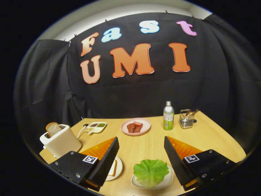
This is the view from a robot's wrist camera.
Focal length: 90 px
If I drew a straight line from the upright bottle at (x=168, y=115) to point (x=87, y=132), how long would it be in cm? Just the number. 58.4
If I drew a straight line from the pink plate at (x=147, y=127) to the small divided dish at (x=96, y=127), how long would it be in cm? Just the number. 38.4
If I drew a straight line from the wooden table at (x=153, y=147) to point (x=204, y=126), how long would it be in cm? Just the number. 34.6
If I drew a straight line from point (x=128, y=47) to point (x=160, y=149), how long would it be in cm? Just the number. 88.6
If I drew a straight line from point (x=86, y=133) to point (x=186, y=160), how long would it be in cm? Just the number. 69.1
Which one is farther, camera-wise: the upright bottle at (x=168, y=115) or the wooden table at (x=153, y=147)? upright bottle
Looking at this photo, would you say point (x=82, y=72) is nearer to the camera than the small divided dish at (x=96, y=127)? nope
